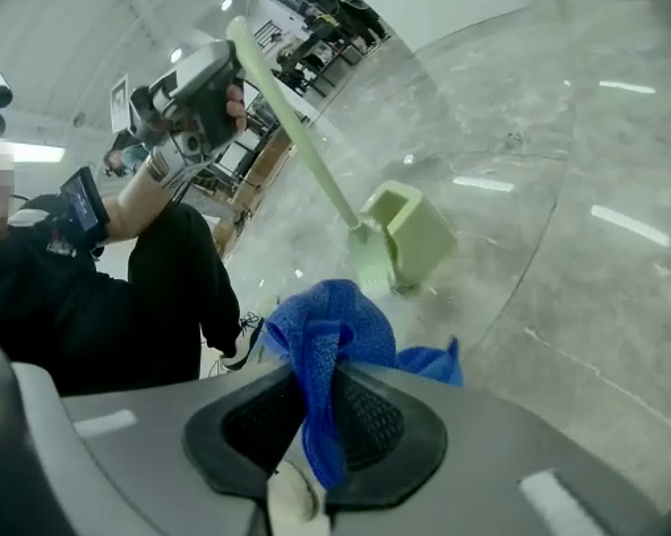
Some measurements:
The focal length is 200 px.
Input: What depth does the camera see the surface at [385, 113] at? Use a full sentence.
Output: From where the picture was taken, the surface at [385, 113] is about 648 mm away.
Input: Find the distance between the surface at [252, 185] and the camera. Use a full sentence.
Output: The camera sees the surface at [252, 185] at a depth of 2840 mm.
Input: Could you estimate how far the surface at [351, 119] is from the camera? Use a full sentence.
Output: Judging by eye, the surface at [351, 119] is 930 mm from the camera.
